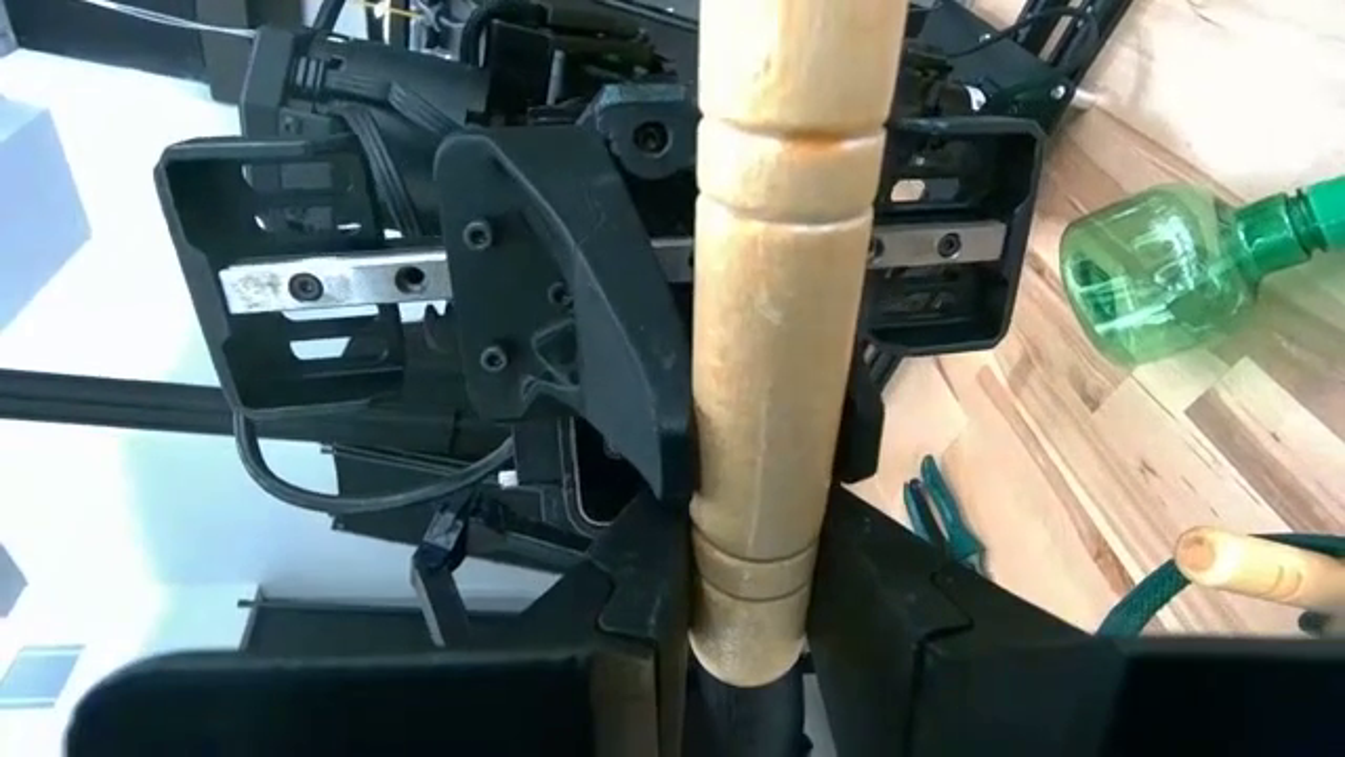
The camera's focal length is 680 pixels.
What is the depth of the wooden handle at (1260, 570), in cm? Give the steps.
True size ≈ 1.6 cm
Edge pixels: (1255, 595), (1268, 542)
Size in pixels = √((1268 - 1255)² + (595 - 542)²) = 55 px
Distance = focal length × true size / size in pixels = 680 × 1.6 / 55 = 19.8 cm
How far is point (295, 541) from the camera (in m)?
2.31
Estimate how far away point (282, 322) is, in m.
0.14
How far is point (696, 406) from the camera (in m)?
0.08
